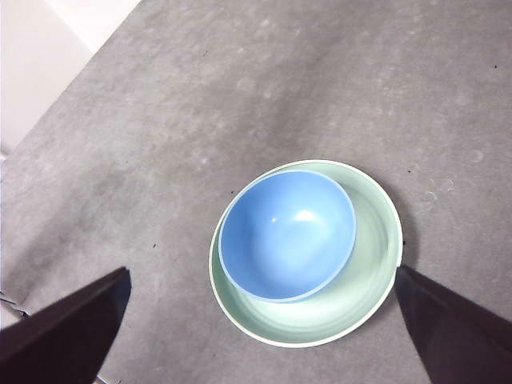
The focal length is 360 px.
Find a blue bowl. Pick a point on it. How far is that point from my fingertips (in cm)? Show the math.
Where the fingertips would meet: pixel (265, 277), depth: about 12.3 cm
Blue bowl: pixel (286, 238), depth: about 39.6 cm
Ahead = object depth - fingertip depth = 39.6 - 12.3 = 27.3 cm
Right of the fingertips: about 2.6 cm
Down from the fingertips: about 2.2 cm
Total distance = sqrt(ahead^2 + right^2 + down^2) = sqrt(27.3^2 + 2.6^2 + 2.2^2) = 27.5 cm
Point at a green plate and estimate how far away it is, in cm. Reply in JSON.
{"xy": [317, 320], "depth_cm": 34.3}
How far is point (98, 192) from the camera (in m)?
0.57
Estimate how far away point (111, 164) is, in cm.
59.2
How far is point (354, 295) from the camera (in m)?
0.34
